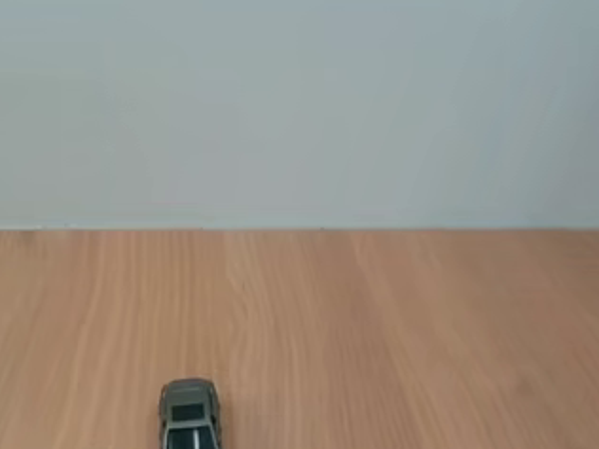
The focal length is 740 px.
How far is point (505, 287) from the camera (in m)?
0.43
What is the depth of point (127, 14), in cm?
41.8
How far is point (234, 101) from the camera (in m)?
0.45
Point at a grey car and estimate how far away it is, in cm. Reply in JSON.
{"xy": [192, 436], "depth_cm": 30.0}
